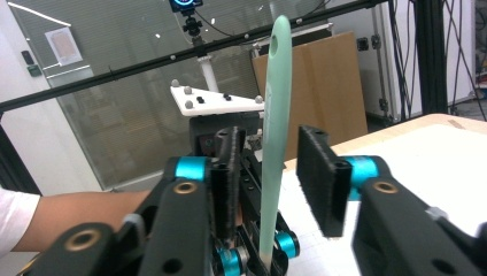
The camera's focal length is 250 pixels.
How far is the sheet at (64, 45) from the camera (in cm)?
219.6
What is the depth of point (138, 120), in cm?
244.7
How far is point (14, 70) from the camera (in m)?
2.161
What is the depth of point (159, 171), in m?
2.590
